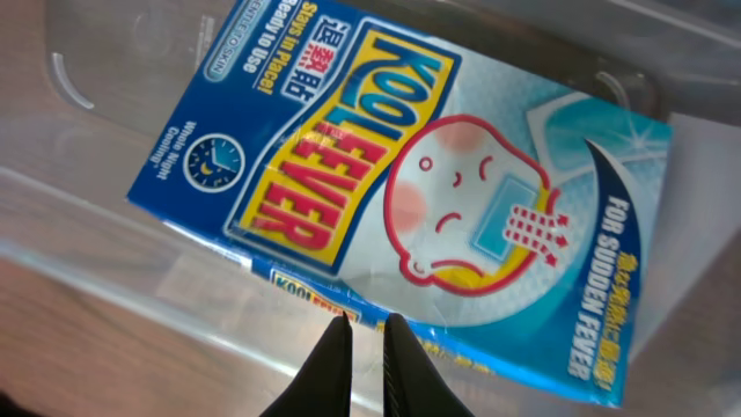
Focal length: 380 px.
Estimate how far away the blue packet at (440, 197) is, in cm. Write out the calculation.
Physical span ~ 17.6 cm
Edges: (182, 99), (642, 274)
Span in pixels = sqrt((642 - 182)**2 + (274 - 99)**2) = 492 px
Distance from the camera = focal length * physical span / span in pixels = 380 * 17.6 / 492 = 13.6 cm
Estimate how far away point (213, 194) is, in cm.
13.1
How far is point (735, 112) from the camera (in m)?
0.153
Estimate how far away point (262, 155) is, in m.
0.134
